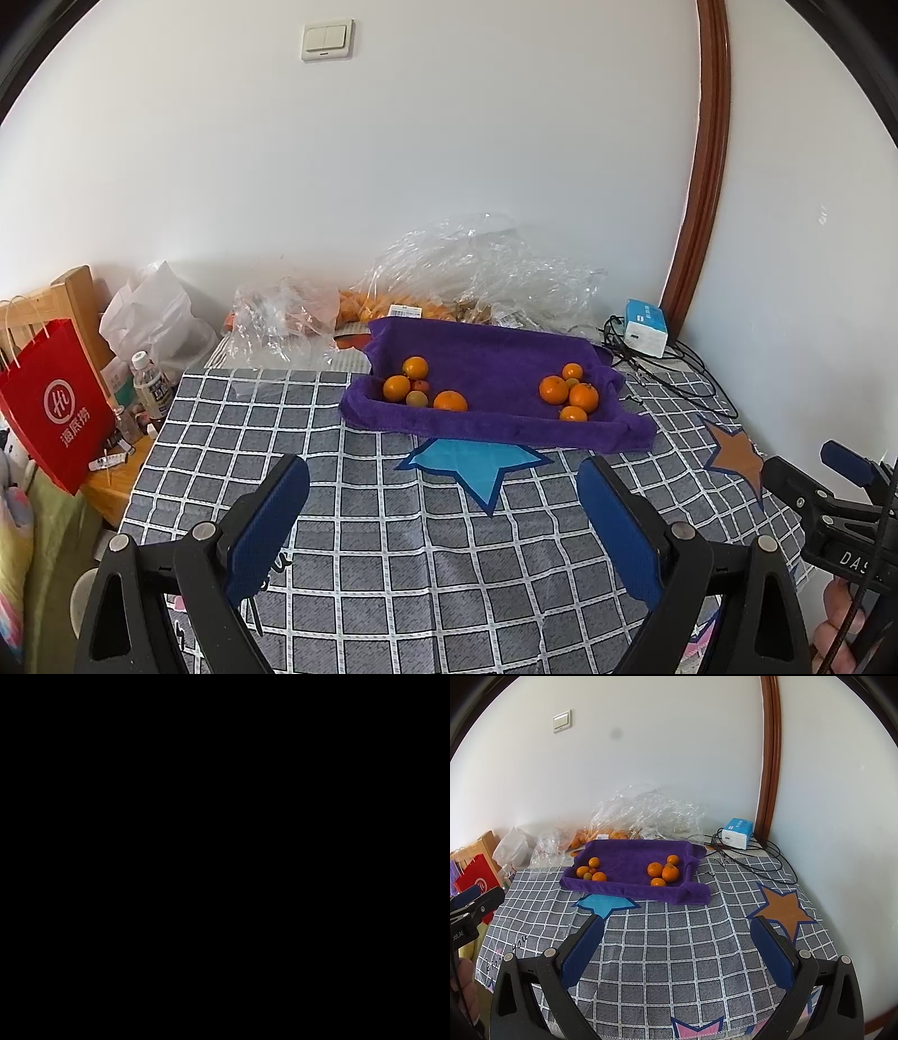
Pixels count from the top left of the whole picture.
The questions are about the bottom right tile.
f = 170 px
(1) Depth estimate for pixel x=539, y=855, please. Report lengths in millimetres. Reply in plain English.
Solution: Pixel x=539, y=855 lies at roughly 464 millimetres from the camera.
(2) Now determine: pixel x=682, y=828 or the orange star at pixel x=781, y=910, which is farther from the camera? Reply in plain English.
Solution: Comparing the orange star at pixel x=781, y=910 and pixel x=682, y=828, the more distant object is pixel x=682, y=828.
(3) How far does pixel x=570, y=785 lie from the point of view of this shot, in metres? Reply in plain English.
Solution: Pixel x=570, y=785 is at a depth of 0.537 metres.
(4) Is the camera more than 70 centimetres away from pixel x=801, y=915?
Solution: no
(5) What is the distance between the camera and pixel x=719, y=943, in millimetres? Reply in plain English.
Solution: Relative to the camera, pixel x=719, y=943 sits at a depth of 284 millimetres.
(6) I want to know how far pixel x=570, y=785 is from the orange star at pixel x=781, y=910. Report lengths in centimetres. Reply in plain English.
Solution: A string stretched from pixel x=570, y=785 to the orange star at pixel x=781, y=910 would measure 81.6 centimetres.
